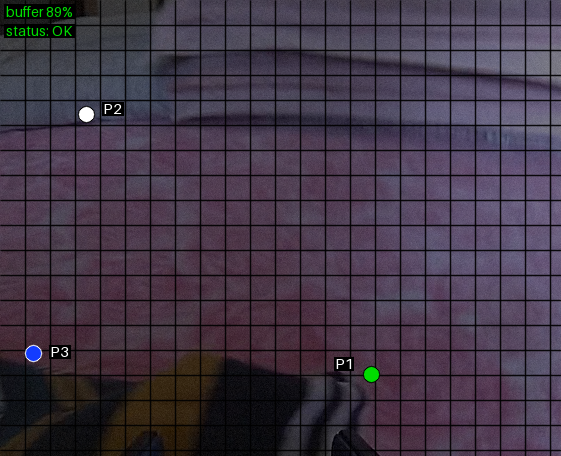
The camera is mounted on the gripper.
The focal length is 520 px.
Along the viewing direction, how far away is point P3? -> 36.2 cm
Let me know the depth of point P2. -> 78.1 cm
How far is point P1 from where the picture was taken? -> 35.5 cm
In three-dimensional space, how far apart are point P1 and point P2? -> 63.5 cm
